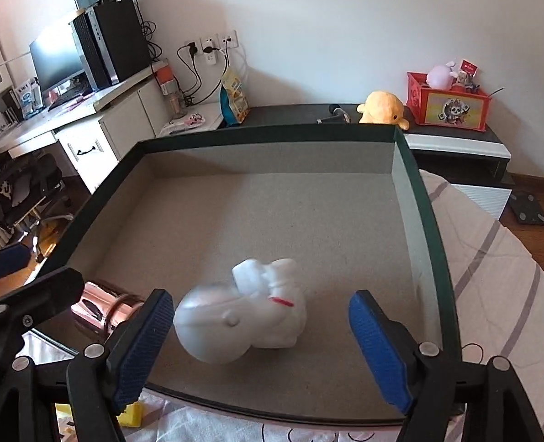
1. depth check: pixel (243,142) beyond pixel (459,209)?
Yes.
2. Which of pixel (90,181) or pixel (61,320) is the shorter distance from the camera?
pixel (61,320)
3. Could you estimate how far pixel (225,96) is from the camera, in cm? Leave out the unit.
104.0
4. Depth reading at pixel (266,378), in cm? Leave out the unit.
14.7
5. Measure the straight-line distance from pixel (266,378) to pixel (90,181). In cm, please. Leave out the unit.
120.9
